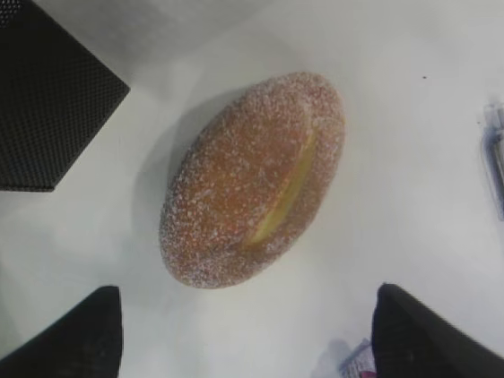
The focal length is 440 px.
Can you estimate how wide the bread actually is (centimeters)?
5.8
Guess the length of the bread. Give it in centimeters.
11.3
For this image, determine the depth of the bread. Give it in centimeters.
17.3
